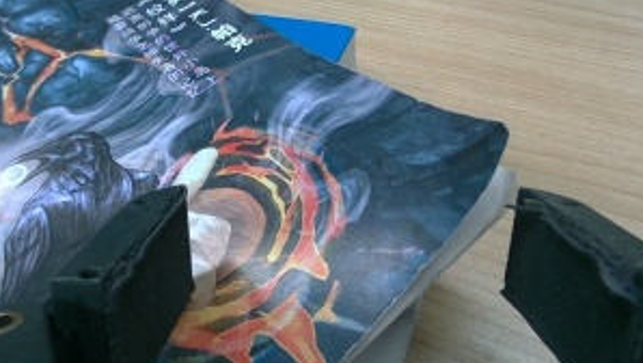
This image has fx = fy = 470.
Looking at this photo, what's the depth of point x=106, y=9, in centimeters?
Point x=106, y=9 lies at roughly 17.7 centimeters from the camera.
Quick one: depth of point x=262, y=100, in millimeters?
Point x=262, y=100 appears at a camera distance of 140 millimeters.
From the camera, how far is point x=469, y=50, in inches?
In this image, the depth of point x=469, y=50 is roughly 8.3 inches.
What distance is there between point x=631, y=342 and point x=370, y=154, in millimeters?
distance from point x=631, y=342 to point x=370, y=154 is roughly 69 millimeters
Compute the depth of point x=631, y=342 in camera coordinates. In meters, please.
The z-distance from the camera to point x=631, y=342 is 0.067 meters.
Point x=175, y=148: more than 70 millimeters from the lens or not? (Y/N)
Y
